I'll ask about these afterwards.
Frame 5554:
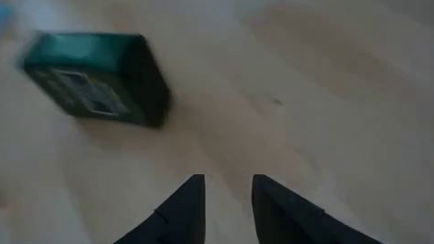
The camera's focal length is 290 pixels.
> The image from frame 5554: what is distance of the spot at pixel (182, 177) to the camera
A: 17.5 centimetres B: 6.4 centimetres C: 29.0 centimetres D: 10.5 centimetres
A
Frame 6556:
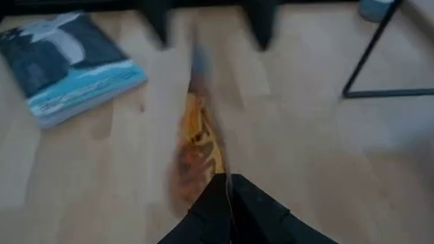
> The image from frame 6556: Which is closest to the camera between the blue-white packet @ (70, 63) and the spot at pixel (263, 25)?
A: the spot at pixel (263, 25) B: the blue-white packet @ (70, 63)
A
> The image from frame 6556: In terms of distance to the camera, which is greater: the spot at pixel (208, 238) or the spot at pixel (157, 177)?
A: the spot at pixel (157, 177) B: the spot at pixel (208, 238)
A
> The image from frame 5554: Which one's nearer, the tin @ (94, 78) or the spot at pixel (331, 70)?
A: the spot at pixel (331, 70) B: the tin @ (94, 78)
B
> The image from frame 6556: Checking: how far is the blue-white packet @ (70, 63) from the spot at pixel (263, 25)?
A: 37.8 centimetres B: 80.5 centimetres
A
